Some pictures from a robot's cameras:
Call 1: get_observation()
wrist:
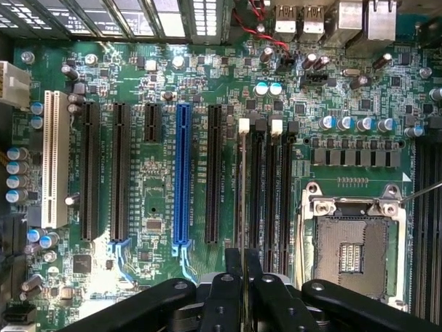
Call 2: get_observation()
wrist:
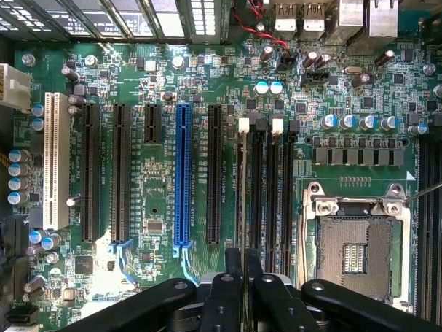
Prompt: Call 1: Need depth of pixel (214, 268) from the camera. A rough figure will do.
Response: Around 19 cm.

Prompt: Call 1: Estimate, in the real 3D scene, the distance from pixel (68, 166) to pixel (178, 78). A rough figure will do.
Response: Around 9 cm.

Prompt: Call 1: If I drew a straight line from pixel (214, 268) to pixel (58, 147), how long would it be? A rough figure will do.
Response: Around 13 cm.

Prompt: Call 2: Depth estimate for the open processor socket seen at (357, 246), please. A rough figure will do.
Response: Around 19 cm.

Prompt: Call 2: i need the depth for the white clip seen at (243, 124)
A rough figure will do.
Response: Around 17 cm.

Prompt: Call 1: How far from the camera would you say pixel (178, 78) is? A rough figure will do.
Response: Around 19 cm.

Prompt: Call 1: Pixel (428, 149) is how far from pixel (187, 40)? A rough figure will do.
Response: Around 18 cm.

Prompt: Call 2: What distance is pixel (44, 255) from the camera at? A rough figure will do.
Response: Around 19 cm.

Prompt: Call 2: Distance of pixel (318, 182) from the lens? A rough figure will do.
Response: Around 19 cm.

